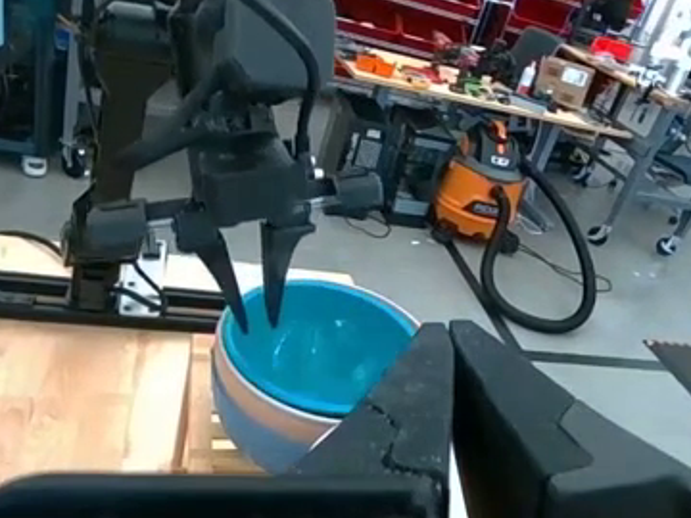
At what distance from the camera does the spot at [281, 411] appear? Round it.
40 cm

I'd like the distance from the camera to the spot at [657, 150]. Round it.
358 cm

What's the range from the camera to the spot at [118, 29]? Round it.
39 cm

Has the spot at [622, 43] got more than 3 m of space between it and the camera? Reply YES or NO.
YES

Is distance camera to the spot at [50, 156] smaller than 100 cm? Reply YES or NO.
NO

